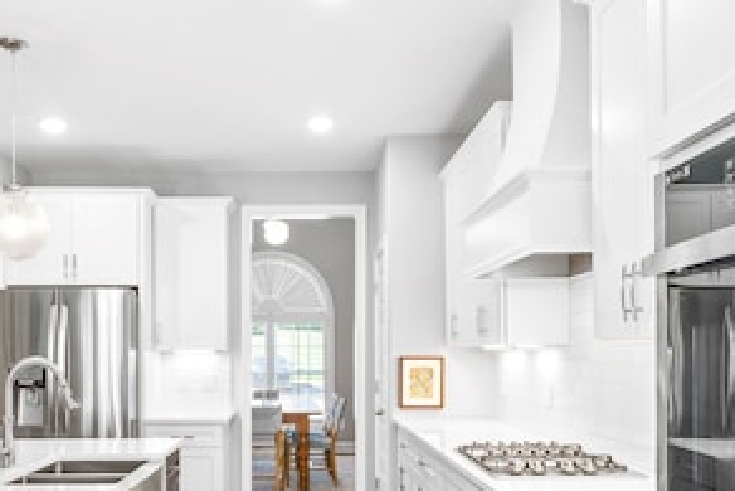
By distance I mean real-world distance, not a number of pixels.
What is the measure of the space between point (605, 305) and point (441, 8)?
1662 mm

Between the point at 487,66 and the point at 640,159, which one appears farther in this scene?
the point at 487,66

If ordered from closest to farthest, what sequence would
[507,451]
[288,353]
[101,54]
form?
[507,451], [101,54], [288,353]

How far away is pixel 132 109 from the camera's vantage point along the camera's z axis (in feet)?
15.6

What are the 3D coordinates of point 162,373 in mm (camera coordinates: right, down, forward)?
(-1623, 1019, 5975)

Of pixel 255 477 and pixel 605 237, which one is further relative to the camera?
pixel 255 477

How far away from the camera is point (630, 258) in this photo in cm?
229

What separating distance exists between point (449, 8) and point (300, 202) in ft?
9.99

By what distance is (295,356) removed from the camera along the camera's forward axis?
10.8 m

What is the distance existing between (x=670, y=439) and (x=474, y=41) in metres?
2.81

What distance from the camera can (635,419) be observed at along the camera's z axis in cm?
286

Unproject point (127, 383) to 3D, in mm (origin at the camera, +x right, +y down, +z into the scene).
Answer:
(-1629, 940, 5096)

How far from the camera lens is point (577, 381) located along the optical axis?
3.50 metres

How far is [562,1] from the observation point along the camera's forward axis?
2.94 metres

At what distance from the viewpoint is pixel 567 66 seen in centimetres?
287

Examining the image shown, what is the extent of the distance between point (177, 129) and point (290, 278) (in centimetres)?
589

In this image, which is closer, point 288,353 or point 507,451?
point 507,451

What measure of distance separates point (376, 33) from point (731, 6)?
2.57 meters

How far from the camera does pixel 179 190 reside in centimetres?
625

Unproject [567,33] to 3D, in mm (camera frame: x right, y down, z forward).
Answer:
(682, -713, 2890)

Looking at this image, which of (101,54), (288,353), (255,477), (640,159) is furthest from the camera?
(288,353)

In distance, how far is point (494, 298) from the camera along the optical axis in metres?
3.86

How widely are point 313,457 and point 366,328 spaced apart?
3737 mm
